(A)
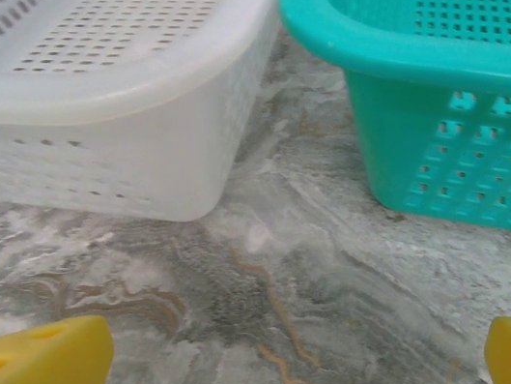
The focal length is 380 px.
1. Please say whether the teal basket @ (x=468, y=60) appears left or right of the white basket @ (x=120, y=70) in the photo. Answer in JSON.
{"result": "right"}
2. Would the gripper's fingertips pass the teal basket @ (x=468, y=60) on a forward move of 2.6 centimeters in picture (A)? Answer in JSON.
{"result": true}
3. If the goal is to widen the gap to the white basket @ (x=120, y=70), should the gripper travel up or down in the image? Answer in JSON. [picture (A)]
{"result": "down"}
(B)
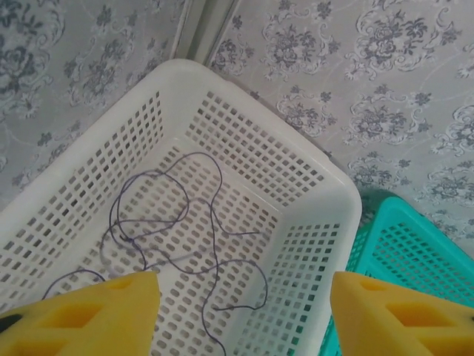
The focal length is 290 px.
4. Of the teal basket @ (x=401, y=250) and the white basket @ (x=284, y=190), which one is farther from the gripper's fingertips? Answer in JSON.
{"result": "teal basket"}
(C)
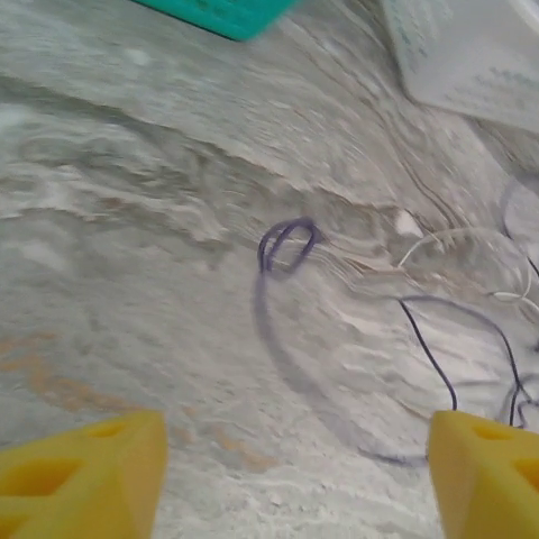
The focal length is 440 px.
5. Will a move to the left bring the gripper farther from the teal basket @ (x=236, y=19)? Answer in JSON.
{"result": false}
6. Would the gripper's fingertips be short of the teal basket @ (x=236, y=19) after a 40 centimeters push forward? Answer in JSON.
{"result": false}
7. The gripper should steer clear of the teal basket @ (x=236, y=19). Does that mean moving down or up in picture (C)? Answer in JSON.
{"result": "down"}
